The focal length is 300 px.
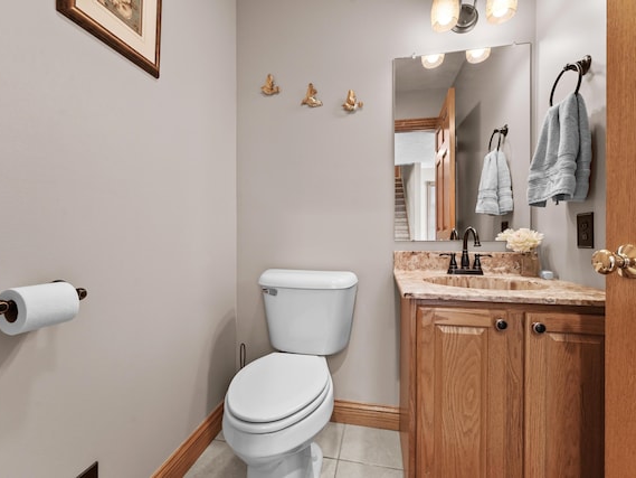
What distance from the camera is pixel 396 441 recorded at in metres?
1.47

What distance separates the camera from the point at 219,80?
1.57 metres

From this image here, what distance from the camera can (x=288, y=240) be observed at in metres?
1.68

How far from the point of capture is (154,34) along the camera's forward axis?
3.64 feet

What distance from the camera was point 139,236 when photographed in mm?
1064

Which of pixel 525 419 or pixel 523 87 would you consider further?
pixel 523 87

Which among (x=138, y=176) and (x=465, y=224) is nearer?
(x=138, y=176)

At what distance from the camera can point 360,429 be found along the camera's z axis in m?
1.57

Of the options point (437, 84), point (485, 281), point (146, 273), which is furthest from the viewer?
point (437, 84)

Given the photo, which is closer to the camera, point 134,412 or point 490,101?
point 134,412

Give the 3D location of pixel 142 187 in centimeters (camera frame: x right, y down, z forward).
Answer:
(-63, -18, 108)

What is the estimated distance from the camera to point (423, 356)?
97 cm

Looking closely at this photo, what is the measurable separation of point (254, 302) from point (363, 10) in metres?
1.70

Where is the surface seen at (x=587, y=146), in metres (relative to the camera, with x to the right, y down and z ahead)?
(0.95, -0.33, 1.03)

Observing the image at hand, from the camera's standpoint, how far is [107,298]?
0.95 m

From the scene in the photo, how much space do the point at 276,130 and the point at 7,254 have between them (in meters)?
1.27

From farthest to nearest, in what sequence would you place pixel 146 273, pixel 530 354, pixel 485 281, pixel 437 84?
1. pixel 437 84
2. pixel 485 281
3. pixel 146 273
4. pixel 530 354

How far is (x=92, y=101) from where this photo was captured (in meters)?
0.89

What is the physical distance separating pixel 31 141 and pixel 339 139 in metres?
1.23

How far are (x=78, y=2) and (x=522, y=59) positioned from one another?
1804 mm

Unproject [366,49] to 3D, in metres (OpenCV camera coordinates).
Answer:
(0.26, -1.01, 1.58)

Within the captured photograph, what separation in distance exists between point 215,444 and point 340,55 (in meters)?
2.09

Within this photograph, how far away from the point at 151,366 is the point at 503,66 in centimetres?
209
